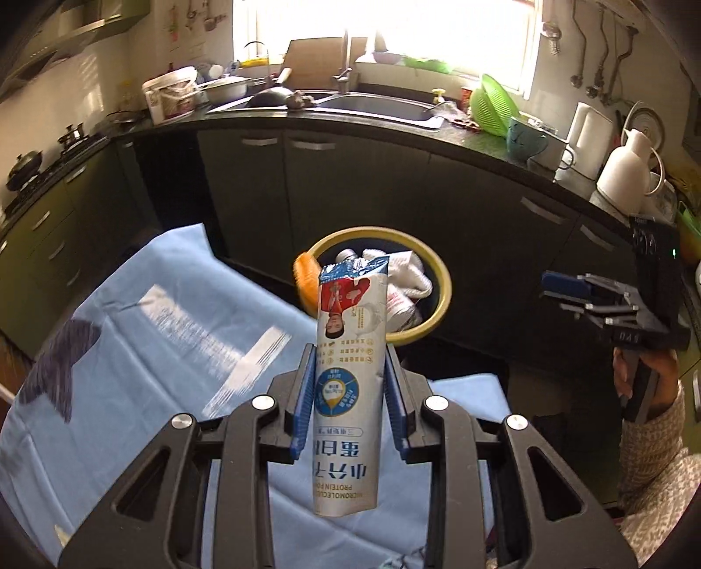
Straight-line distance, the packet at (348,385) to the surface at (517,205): 62.5 cm.
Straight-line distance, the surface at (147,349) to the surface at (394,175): 61.4 cm.
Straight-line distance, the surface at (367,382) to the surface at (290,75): 130.7 cm.
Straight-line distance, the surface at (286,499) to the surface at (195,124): 104.0 cm.
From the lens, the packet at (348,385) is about 9.4 cm away.
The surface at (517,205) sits 52.0 cm from the camera.
